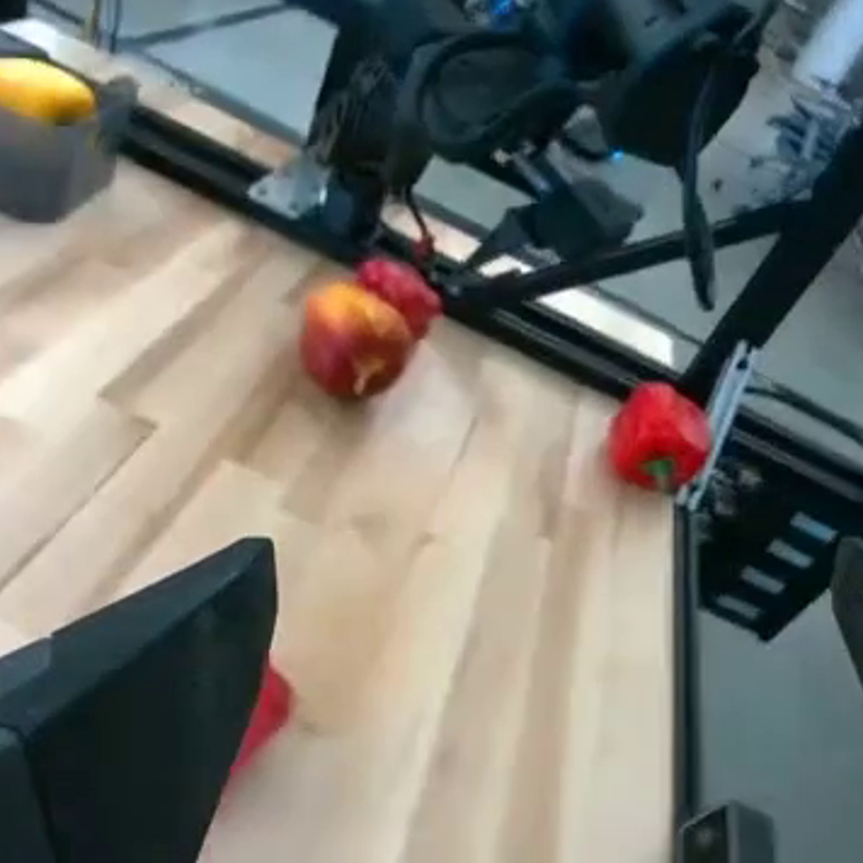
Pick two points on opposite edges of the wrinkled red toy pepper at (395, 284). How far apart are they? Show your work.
Physical size ~ 6.9 cm
Edge pixels: (369, 259), (432, 319)
Apparent size = sqrt((432 - 369)**2 + (319 - 259)**2) = 87 px
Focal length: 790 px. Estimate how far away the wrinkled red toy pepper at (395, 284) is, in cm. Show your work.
Distance from the camera = focal length * physical size / apparent size = 790 * 6.9 / 87 = 62.7 cm
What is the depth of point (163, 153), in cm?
69.6
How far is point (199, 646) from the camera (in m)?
0.083
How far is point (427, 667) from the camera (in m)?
0.440
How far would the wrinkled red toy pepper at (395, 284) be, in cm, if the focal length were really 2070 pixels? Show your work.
Distance from the camera = focal length * physical size / apparent size = 2070 * 6.9 / 87 = 164.2 cm
